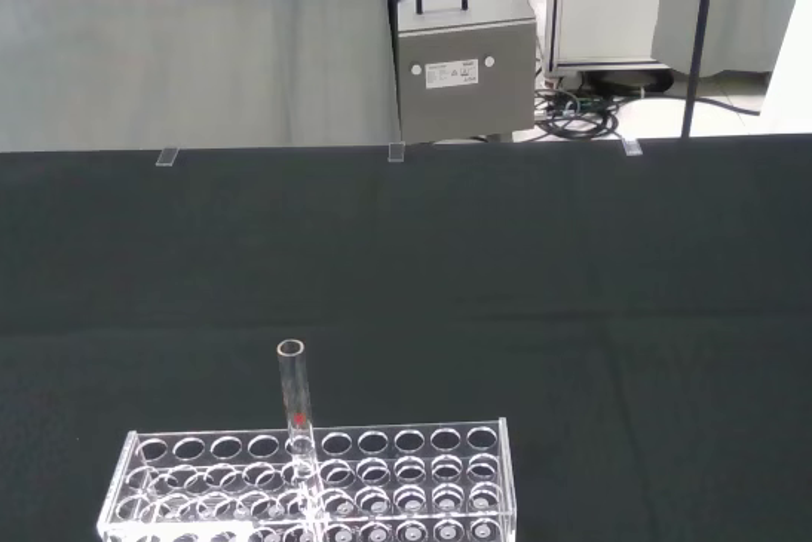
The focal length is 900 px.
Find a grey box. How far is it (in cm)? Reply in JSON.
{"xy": [463, 67], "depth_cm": 188.2}
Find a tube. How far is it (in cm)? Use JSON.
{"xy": [296, 394], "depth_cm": 55.9}
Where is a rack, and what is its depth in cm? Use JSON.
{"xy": [316, 508], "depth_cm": 57.8}
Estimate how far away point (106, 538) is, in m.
0.544
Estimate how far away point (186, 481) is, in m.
0.602
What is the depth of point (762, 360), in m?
0.766
